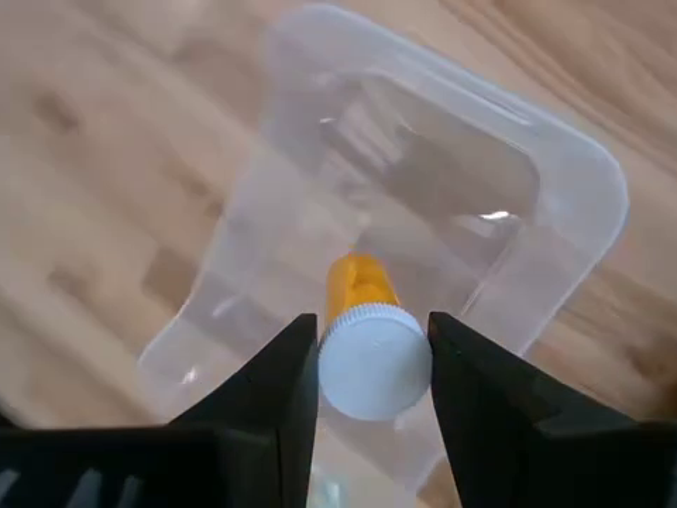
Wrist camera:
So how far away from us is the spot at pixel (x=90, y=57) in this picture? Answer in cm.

Approx. 27.3 cm

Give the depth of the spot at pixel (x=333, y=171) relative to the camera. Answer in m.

Approx. 0.251 m

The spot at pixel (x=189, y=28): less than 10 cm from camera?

Nope

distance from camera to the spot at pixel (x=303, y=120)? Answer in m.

Approx. 0.248 m

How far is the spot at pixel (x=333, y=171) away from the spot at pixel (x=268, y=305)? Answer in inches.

Approx. 3.7 in

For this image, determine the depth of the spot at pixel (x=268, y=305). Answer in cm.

Approx. 28.4 cm

